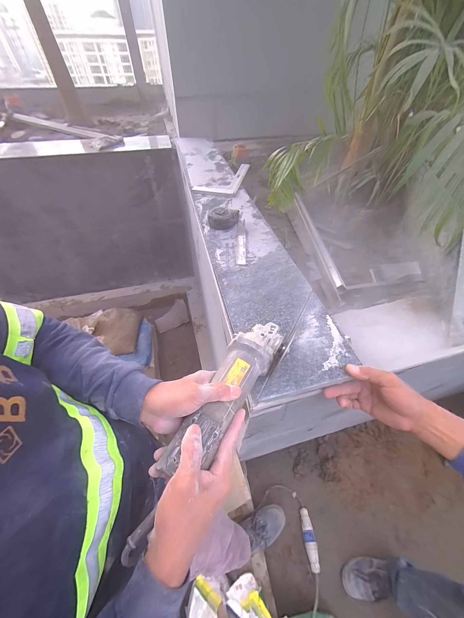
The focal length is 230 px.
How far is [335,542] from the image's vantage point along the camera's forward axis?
1.05m

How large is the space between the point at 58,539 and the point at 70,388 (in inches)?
6.77

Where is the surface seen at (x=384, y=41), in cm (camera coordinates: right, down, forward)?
(44.3, -77.7, 66.5)

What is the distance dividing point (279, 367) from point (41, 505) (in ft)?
1.10

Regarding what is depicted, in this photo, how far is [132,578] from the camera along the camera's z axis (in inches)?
8.45

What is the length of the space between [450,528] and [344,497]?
49.4 cm

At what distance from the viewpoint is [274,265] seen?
0.60m

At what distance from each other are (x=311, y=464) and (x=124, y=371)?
1.30m

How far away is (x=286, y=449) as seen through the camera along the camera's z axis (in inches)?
49.39

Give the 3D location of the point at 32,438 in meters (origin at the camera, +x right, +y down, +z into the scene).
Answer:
(-0.189, 0.123, 0.216)

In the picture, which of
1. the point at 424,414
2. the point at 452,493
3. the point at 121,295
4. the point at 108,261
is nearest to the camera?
the point at 424,414

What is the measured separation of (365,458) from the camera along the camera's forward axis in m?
1.26

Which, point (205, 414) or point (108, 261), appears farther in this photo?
point (108, 261)

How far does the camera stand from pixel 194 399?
28.6 cm

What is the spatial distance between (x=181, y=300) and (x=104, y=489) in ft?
5.97

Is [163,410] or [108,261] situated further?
[108,261]

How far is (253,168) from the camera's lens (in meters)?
1.28

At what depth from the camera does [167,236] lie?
65.13 inches

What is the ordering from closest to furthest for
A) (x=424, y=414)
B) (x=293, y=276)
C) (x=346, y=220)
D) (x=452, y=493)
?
1. (x=424, y=414)
2. (x=293, y=276)
3. (x=346, y=220)
4. (x=452, y=493)

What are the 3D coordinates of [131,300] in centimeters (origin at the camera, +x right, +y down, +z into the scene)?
(-84.7, -7.6, 193.4)

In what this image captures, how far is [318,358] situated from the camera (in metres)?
0.43

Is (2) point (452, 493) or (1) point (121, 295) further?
(1) point (121, 295)

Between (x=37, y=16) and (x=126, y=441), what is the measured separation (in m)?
2.00
